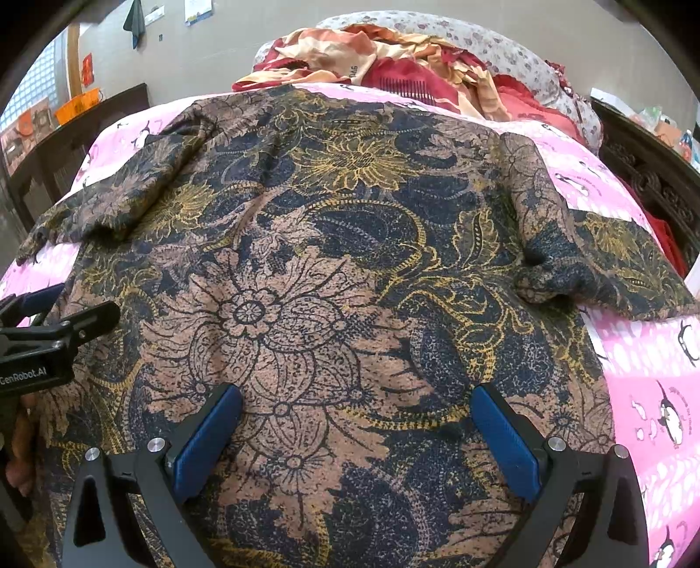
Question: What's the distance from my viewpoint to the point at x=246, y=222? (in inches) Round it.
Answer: 6 inches

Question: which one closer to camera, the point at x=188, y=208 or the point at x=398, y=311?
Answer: the point at x=398, y=311

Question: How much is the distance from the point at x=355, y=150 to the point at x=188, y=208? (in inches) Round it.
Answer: 6 inches

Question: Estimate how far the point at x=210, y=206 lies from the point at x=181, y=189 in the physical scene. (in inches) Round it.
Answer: 3 inches

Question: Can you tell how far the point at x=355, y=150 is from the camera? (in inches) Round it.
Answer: 8 inches

